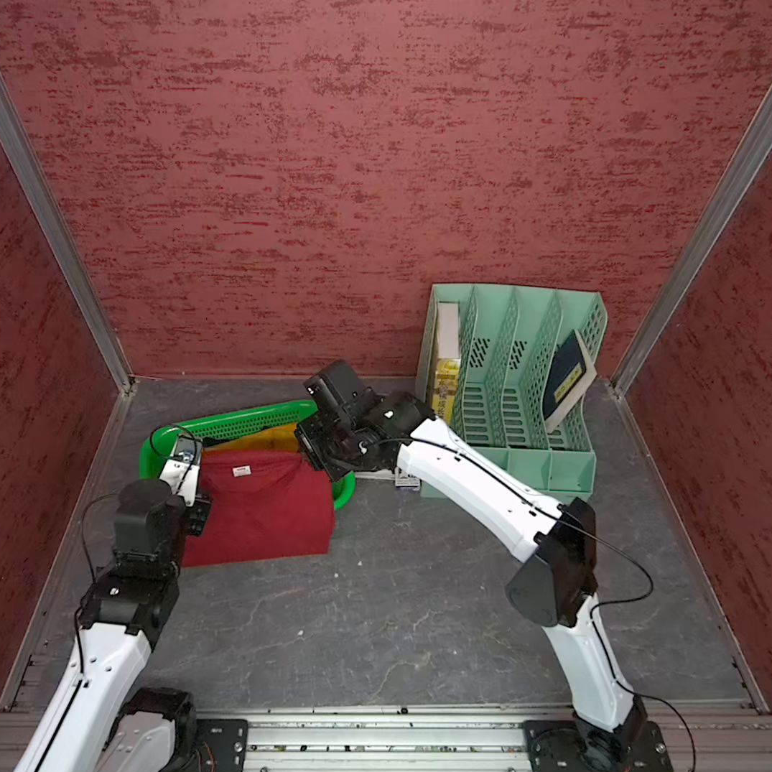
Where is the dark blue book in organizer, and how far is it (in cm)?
(573, 370), 104.0 cm
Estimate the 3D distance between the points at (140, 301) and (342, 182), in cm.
50.1
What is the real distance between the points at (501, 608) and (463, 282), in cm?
62.5
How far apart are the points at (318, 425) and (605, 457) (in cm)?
68.5
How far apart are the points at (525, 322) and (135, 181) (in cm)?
77.8
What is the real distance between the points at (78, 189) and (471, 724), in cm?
110.3
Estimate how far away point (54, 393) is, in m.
0.989
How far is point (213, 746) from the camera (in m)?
0.747
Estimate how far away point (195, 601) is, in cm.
89.5
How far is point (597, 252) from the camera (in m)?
1.014
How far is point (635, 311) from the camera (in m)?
1.125
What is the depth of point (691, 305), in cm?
102.9
